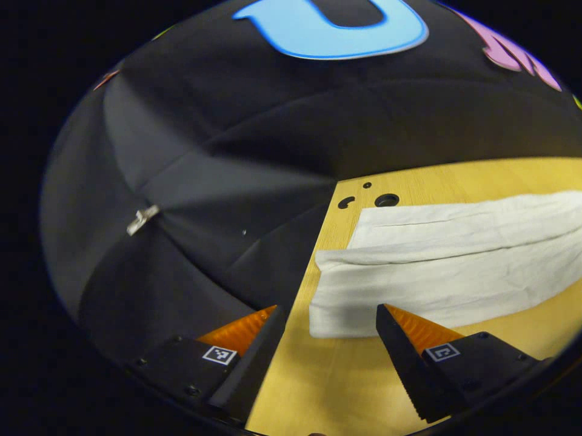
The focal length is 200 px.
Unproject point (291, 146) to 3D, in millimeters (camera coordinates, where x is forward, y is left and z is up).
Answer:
(416, 5, 185)

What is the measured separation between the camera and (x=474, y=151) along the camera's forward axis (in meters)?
0.270

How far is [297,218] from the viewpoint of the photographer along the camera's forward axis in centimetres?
57.2

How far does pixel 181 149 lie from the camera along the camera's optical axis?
421 millimetres

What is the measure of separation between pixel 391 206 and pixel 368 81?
282mm

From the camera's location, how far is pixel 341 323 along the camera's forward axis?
216mm

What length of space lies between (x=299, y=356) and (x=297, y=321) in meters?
0.065

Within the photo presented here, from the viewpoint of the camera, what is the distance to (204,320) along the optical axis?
0.479m

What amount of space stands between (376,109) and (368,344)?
0.433 metres

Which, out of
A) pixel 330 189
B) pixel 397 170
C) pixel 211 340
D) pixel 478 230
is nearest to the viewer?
pixel 211 340

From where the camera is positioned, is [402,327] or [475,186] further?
[475,186]

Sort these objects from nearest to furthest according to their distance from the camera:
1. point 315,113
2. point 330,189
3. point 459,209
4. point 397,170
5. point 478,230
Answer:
point 478,230
point 459,209
point 315,113
point 397,170
point 330,189

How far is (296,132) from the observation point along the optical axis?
1.242 feet

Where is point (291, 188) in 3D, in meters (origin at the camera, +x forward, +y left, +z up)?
(0.518, -0.001, 0.092)

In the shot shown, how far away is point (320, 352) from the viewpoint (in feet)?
0.644

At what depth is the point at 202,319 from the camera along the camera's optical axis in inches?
18.74

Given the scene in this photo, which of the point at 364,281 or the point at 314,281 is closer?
the point at 364,281

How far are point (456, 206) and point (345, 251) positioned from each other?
0.743 feet

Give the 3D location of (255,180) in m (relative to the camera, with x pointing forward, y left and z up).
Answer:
(0.498, 0.096, 0.112)

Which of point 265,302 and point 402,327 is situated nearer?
point 402,327

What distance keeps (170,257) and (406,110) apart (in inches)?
26.90

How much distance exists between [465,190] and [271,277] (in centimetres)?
60.2

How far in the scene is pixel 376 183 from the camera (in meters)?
0.438
